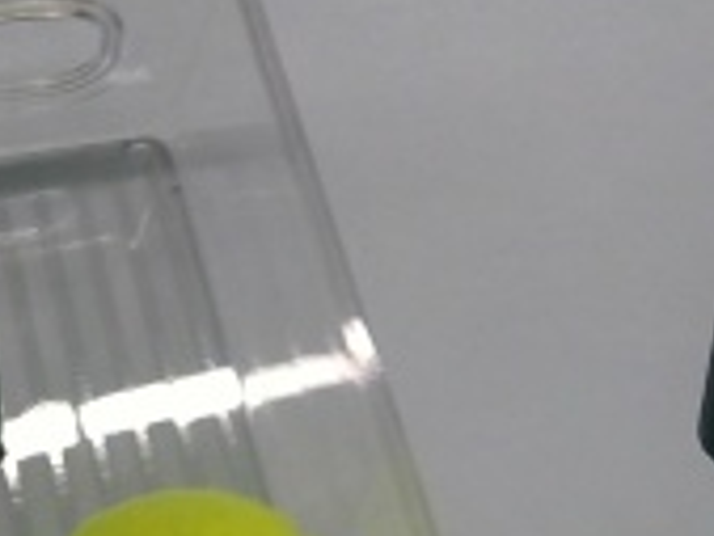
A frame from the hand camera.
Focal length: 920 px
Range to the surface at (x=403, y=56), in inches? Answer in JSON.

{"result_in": 11.2}

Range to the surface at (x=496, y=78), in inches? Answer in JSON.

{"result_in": 11.5}

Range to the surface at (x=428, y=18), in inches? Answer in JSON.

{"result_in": 11.5}

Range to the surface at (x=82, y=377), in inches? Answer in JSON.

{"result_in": 8.6}

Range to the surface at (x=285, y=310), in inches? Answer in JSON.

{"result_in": 9.5}

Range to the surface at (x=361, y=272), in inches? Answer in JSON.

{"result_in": 9.9}

